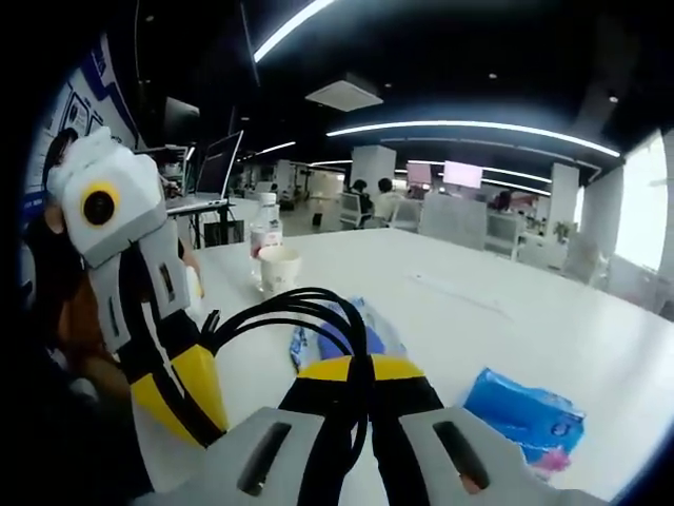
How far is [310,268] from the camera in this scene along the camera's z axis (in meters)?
0.543

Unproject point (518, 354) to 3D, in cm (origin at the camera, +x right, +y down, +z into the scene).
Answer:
(25.2, 15.0, 25.3)

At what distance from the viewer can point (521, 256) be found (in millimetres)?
2198

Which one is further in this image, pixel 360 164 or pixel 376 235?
pixel 360 164

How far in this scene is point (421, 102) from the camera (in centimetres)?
288.0

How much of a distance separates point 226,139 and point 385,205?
9.032ft

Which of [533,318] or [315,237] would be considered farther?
[315,237]

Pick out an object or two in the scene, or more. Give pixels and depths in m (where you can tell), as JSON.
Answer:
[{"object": "paper cup", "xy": [278, 268], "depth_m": 0.323}, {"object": "blue packet", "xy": [523, 413]}, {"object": "bottle", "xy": [265, 224], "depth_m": 0.363}]

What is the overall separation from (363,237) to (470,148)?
4.908 metres

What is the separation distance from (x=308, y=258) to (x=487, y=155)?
527.6 centimetres

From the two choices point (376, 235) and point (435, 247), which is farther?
point (376, 235)

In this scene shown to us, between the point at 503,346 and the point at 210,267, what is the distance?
0.638 m

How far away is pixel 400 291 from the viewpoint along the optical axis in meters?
0.461

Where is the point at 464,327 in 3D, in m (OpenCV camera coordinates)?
(0.185, 0.119, 0.335)

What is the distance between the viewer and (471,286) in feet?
1.693

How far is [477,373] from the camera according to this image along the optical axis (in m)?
0.227

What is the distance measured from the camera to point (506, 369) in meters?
0.227

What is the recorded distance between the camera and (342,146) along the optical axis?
5.096 metres
